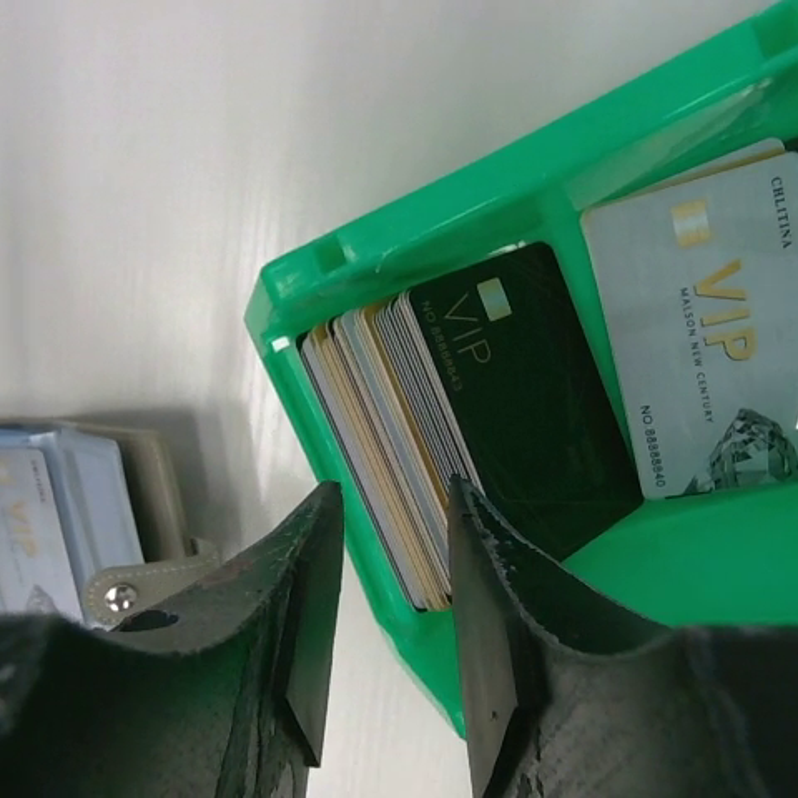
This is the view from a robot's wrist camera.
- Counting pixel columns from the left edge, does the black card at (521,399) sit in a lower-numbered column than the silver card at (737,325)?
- Yes.
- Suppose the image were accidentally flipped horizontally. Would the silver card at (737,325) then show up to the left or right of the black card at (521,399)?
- Left.
